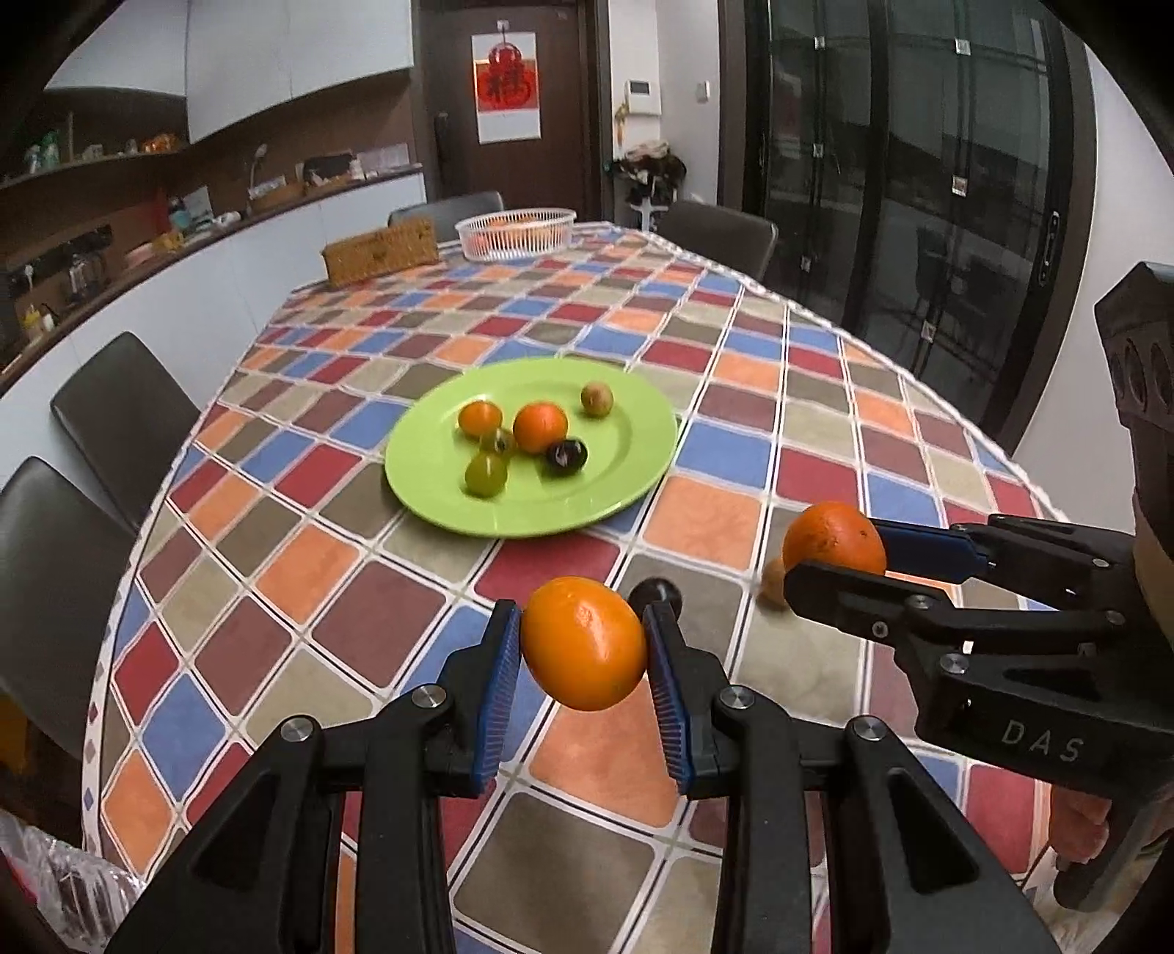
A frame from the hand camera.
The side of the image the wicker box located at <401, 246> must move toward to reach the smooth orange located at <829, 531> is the right.
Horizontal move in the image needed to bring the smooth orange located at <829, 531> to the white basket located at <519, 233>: left.
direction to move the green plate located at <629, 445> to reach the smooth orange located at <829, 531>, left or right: right
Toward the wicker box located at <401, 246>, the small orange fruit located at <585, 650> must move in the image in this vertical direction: up.
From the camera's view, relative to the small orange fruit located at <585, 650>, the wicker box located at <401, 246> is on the left.
